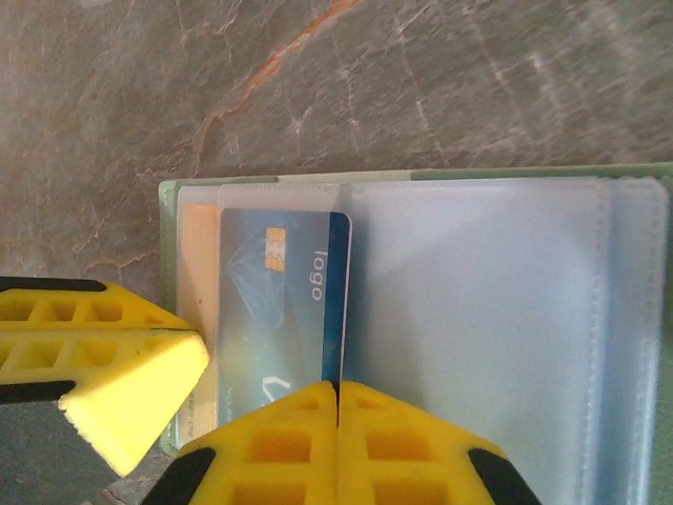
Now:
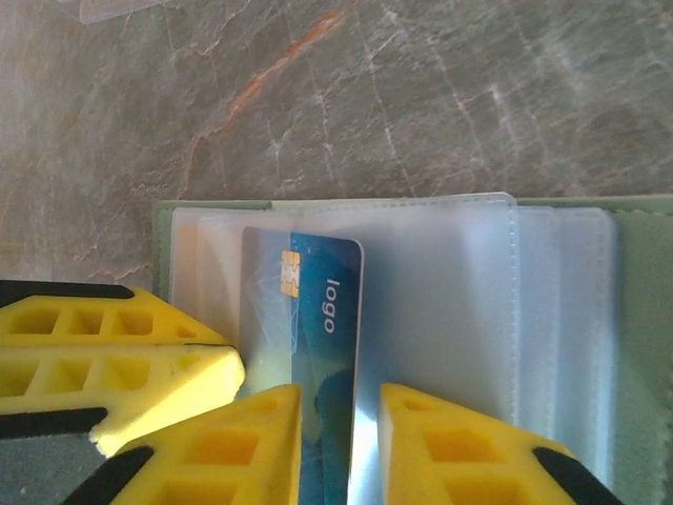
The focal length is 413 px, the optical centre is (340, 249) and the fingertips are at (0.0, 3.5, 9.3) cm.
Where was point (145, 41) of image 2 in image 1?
[153, 22]
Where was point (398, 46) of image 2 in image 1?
[430, 18]
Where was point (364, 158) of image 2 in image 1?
[393, 132]
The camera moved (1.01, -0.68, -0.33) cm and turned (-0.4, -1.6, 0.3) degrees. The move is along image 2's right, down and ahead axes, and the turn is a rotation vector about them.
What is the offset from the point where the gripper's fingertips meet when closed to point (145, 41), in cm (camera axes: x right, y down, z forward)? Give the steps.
In image 1: (153, 22)
Lens distortion: small
With the camera's turn undone = (153, 22) rotated by (0.4, 1.6, -0.3) degrees = (165, 22)
Parallax in x = 165 - 145 = 20 px
Pixels from centre = 165 - 340 = -175 px
Depth = (focal length * move right - pixels from centre * move ahead) / parallax = (413 * 1.01 - (-175) * (-0.33)) / 20 = (417.13 - 57.75) / 20 = 359.38 / 20 = 18.0 cm
Right of the camera ≈ -8.6 cm
Down from the camera ≈ -9.2 cm
From the fingertips = (right, down, depth) - fingertips = (-8.6, -9.2, 18.0) - (0.0, 3.5, 9.3) = (-8.6, -12.7, 8.7) cm
Would the fingertips close on that exact spot? no
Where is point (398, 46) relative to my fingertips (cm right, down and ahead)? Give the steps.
In image 1: (430, 18)
Lens distortion: small
With the camera's turn undone = (430, 18) rotated by (0.4, 1.6, -0.3) degrees = (441, 12)
Parallax in x = 441 - 398 = 43 px
Pixels from centre = 441 - 340 = 101 px
Depth = (focal length * move right - pixels from centre * move ahead) / parallax = (413 * 1.01 - 101 * (-0.33)) / 43 = (417.13 - (-33.33)) / 43 = 450.46 / 43 = 10.5 cm
Right of the camera = (x - centre x) * depth / focal length = (398 - 340) * 10.5 / 413 = 1.5 cm
Down from the camera = (y - centre y) * depth / focal length = (46 - 249) * 10.5 / 413 = -5.2 cm
From the fingertips = (right, down, depth) - fingertips = (1.5, -5.2, 10.5) - (0.0, 3.5, 9.3) = (1.5, -8.7, 1.2) cm
Would the fingertips close on that exact spot? no
